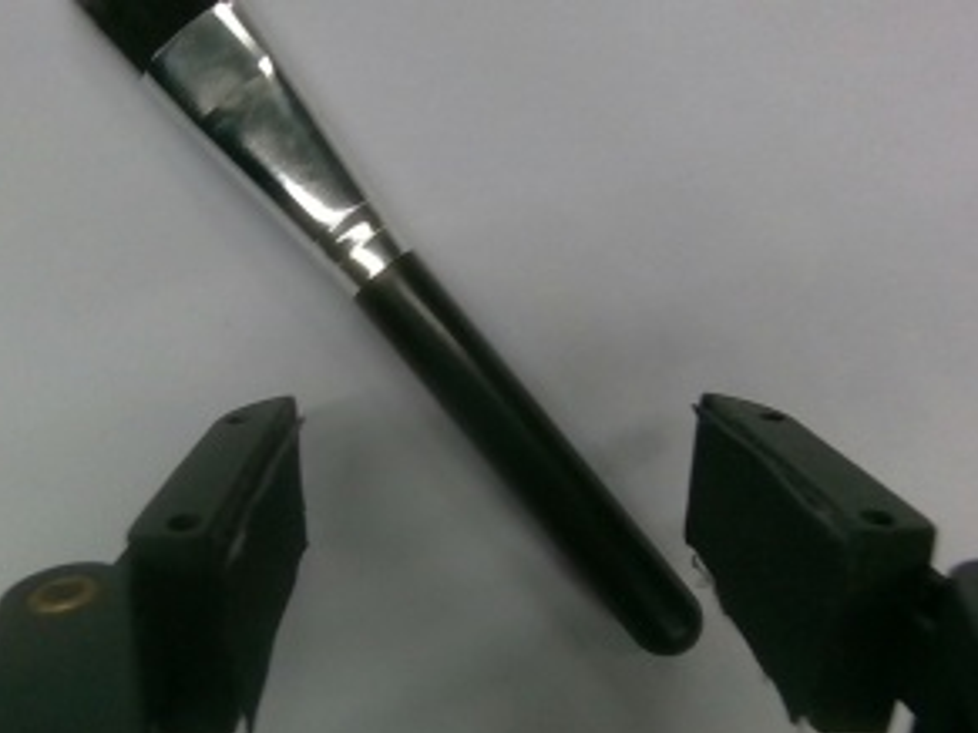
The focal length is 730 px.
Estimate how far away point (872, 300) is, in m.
0.12
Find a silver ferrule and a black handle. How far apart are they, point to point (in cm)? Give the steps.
Silver ferrule: at (216, 75), depth ~ 10.9 cm
Black handle: at (623, 566), depth ~ 11.1 cm
Gap across the image ~ 9.6 cm
Depth gap = 11.1 - 10.9 = 0.2 cm
Straight-line distance = sqrt(gap across the image**2 + depth gap**2) = sqrt(9.6**2 + 0.2**2) = 9.6 cm
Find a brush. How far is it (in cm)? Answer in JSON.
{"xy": [186, 42], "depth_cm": 10.8}
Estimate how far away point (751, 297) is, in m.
0.12
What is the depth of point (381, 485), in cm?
12.0
